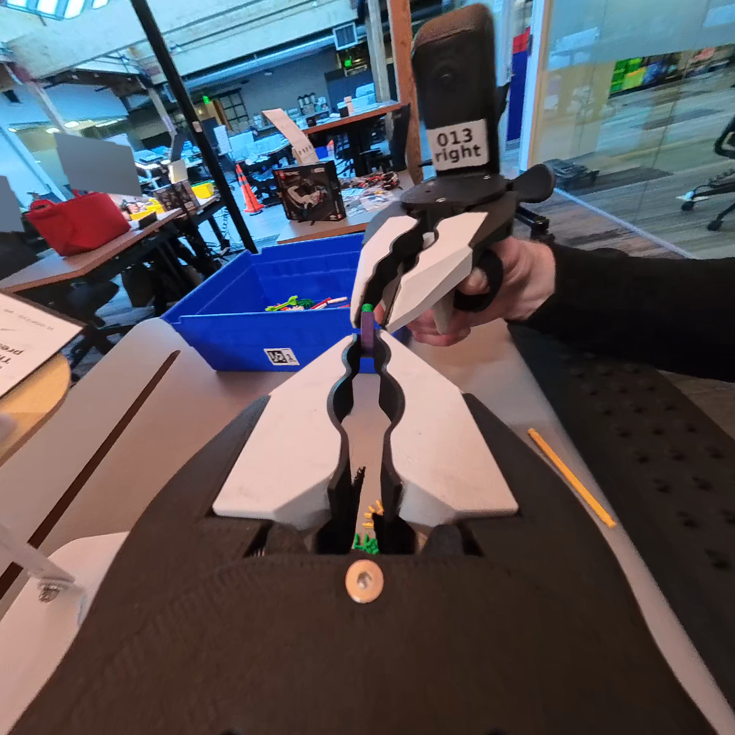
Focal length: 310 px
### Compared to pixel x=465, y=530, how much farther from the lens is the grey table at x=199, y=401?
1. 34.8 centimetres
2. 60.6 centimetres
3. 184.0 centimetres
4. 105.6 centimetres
1.

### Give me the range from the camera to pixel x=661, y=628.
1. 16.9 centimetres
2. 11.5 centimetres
1.

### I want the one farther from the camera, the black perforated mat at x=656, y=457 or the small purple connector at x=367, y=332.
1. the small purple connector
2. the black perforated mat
2.

